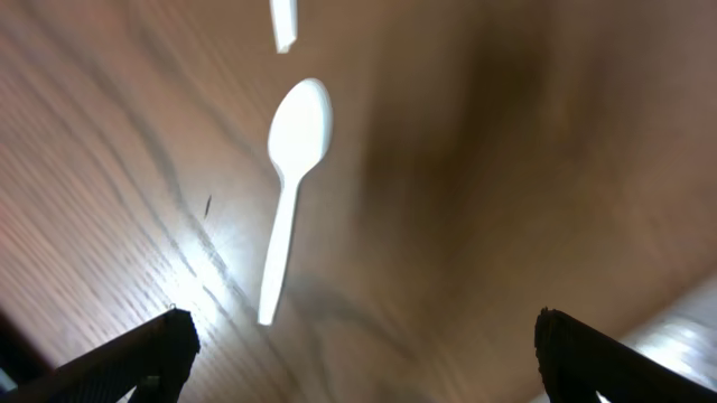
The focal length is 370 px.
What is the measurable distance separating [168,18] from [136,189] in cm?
11.2

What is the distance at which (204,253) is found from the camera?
244 mm

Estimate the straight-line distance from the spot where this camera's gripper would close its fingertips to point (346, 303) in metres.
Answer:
0.167

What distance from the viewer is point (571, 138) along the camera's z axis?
263 mm

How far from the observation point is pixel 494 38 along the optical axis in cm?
25.1

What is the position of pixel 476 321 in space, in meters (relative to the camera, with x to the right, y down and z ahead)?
(0.086, 0.089, 0.269)

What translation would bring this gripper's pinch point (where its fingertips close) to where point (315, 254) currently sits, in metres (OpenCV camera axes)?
(-0.031, 0.003, 0.157)

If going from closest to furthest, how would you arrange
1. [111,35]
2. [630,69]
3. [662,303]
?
[111,35] < [630,69] < [662,303]

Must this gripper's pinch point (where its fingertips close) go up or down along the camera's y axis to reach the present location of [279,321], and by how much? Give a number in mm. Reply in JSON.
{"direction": "down", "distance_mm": 50}

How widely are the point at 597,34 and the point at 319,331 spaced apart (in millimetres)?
291

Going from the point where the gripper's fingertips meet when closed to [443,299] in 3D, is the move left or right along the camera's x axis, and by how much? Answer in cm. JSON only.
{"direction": "right", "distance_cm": 6.1}

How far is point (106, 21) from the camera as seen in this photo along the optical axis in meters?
0.226

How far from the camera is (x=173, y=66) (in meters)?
0.232

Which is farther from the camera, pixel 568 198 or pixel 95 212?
pixel 568 198

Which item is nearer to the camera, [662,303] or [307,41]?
[307,41]

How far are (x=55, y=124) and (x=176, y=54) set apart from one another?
0.290ft

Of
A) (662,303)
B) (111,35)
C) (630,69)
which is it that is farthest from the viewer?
(662,303)

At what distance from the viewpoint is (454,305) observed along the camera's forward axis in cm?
26.6

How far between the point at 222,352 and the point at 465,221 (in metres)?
0.194

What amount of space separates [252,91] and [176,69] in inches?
1.95

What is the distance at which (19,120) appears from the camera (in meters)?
0.226

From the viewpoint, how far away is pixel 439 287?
26.3 centimetres

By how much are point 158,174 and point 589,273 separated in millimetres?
317

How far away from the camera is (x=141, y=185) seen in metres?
0.237

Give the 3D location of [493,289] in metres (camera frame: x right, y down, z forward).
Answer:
(0.098, 0.064, 0.268)

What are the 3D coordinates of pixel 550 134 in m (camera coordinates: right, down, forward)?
(0.137, -0.049, 0.261)
